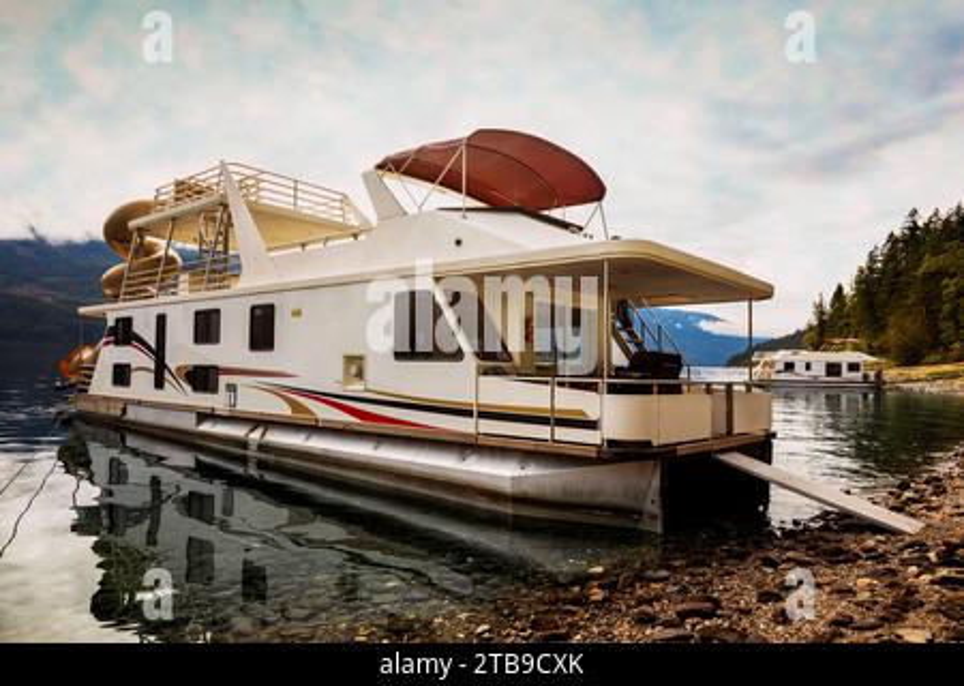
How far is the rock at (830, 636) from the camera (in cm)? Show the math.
Edge pixels: (813, 635), (845, 635)
Actual size ≈ 24.7 cm
Size in the image = 845 - 813 = 32 px
Focal length ≈ 610 px
Depth = focal length × actual size / size in the image = 610 × 24.7 / 32 = 470.8 cm
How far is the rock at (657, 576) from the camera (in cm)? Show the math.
Edge pixels: (643, 575), (671, 575)
Actual size ≈ 30.1 cm
Size in the image = 671 - 643 = 28 px
Depth = focal length × actual size / size in the image = 610 × 30.1 / 28 = 655.8 cm
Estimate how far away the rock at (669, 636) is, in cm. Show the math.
Edge pixels: (651, 636), (693, 636)
Actual size ≈ 35.0 cm
Size in the image = 693 - 651 = 42 px
Depth = focal length × actual size / size in the image = 610 × 35.0 / 42 = 508.3 cm
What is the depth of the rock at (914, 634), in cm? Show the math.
Edge pixels: (895, 633), (932, 635)
Actual size ≈ 28.4 cm
Size in the image = √((932 - 895)² + (635 - 633)²) = 37 px
Depth = focal length × actual size / size in the image = 610 × 28.4 / 37 = 468.2 cm
